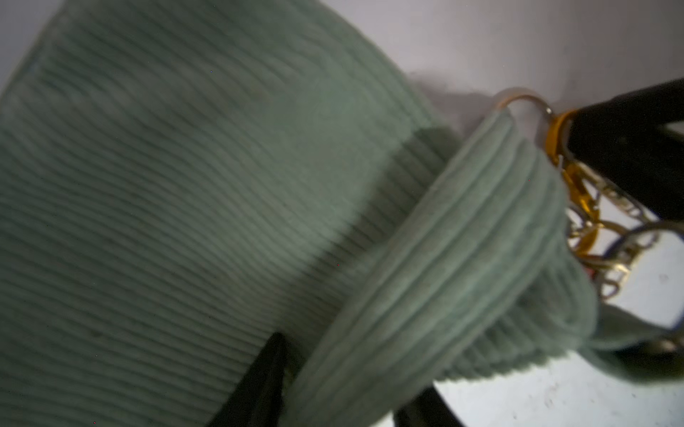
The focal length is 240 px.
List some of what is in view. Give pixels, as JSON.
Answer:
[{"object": "folded strap", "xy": [462, 259]}]

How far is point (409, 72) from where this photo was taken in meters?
0.08

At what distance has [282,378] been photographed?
0.08 metres

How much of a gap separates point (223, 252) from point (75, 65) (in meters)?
0.07

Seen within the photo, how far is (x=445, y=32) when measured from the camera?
0.08m

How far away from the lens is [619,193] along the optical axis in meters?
0.07

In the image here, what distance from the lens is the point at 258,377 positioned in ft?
0.23

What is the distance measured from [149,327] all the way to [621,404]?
197 millimetres

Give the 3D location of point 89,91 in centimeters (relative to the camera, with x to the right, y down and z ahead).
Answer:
(-7.6, -3.3, 7.3)

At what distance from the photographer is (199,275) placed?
81mm

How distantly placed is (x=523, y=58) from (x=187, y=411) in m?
0.16

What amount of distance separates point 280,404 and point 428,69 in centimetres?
11.6

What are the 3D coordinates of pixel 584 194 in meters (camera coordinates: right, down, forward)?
(0.084, -0.004, 0.082)

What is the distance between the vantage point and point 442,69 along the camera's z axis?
0.276 feet

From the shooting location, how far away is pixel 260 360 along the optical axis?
0.07 metres
